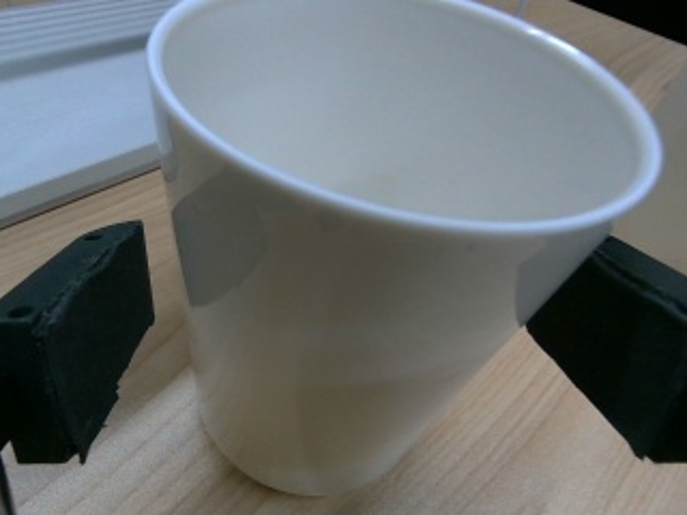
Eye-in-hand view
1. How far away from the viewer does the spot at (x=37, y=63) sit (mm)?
About 208 mm.
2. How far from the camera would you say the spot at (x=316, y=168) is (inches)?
About 4 in.
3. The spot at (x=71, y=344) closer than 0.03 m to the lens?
No.
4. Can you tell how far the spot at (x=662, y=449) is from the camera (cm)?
About 7 cm.
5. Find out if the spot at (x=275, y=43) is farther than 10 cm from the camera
No.
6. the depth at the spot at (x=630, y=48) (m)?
About 0.43 m.
